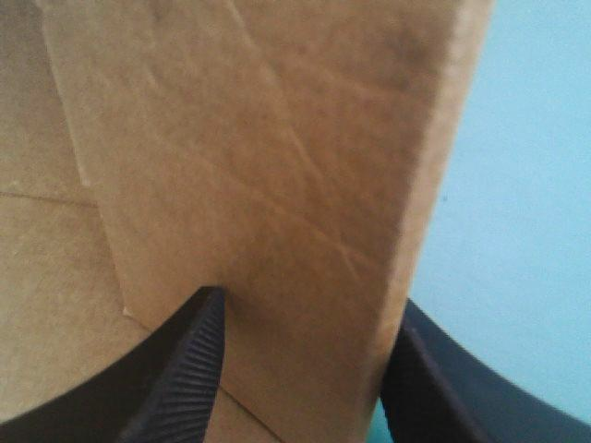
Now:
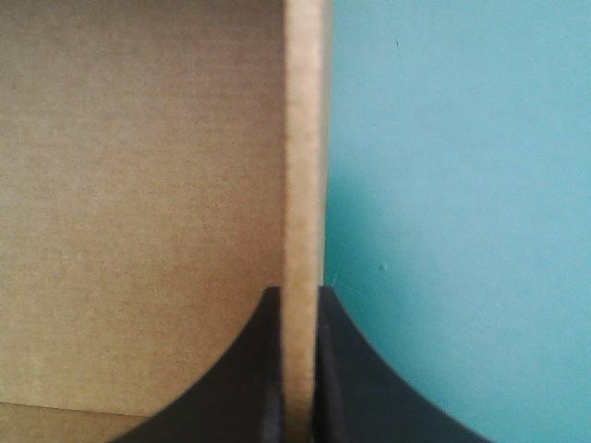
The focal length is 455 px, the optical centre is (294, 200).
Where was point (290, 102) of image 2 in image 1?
moved
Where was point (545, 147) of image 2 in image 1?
out of view
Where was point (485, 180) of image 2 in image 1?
[588, 75]
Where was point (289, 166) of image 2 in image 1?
moved
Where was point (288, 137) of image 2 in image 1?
moved
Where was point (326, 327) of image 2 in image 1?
on the gripper
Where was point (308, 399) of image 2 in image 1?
on the gripper
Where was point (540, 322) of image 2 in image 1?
out of view
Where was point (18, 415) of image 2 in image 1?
out of view
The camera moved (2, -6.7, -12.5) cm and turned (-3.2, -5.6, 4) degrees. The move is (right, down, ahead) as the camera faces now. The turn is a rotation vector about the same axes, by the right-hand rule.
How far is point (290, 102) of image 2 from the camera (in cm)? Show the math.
In image 1: it moved, so can't triangulate
Depth: about 6.7 cm
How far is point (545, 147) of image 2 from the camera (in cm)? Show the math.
In image 1: out of view, so can't triangulate
Depth: about 31.9 cm
